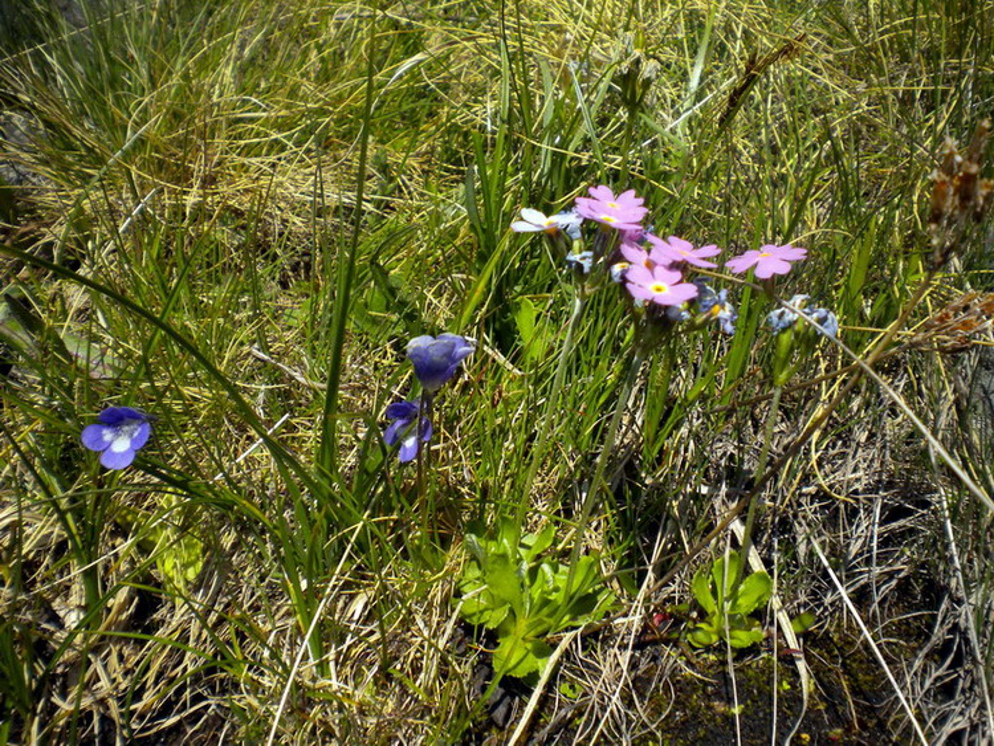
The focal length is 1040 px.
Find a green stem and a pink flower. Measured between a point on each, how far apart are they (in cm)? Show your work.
Green stem: at (552, 404), depth: about 28.9 cm
Pink flower: at (766, 260), depth: about 26.4 cm
Offset across the image: about 6.5 cm
Depth offset = 28.9 - 26.4 = 2.5 cm
Total distance = sqrt(offset across the image^2 + depth offset^2) = sqrt(6.5^2 + 2.5^2) = 7.0 cm
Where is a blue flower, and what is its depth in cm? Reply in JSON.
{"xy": [814, 314], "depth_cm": 27.0}
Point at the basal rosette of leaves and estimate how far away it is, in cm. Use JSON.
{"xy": [528, 595], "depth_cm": 30.3}
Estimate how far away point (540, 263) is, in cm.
38.2
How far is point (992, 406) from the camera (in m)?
0.321
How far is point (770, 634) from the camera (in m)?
0.309
